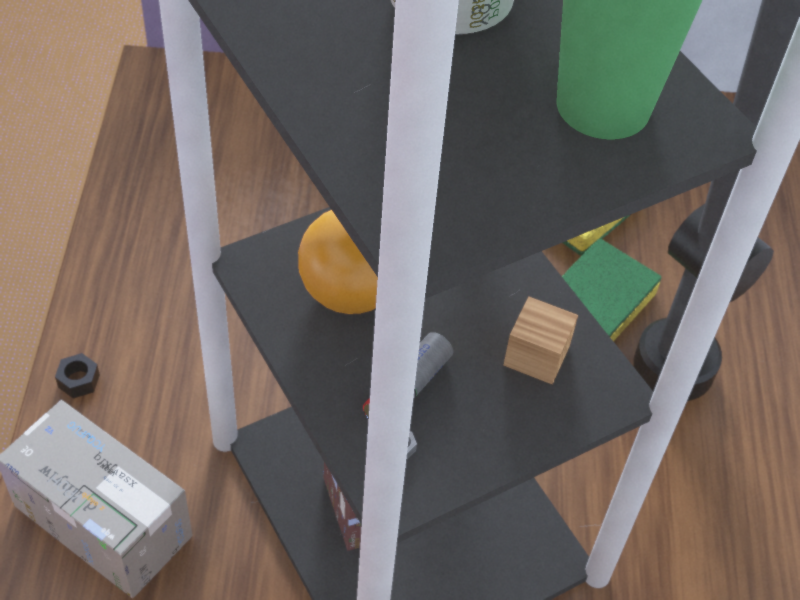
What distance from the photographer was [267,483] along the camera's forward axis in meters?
1.025

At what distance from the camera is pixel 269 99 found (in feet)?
2.020

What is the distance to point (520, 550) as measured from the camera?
1.000m

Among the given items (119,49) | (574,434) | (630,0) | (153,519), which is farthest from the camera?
(119,49)

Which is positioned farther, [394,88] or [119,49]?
[119,49]

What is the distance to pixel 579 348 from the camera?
0.830 m

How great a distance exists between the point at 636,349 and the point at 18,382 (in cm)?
121.0

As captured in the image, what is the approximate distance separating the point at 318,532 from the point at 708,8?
802 mm

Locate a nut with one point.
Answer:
(74, 367)

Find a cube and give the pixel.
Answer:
(540, 340)

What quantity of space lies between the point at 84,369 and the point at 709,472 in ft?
1.796

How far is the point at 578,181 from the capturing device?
1.946 ft

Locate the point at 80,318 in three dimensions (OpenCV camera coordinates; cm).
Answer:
(-28.9, 1.7, 112.9)

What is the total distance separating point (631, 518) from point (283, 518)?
28.2 centimetres

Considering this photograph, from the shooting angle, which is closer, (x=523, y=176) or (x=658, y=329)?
(x=523, y=176)

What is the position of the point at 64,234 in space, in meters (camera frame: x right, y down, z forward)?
(-0.591, -0.115, 2.196)

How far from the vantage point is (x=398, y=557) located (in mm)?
991

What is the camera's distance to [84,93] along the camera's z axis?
2.415 metres

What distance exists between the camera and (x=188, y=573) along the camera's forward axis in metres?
0.983
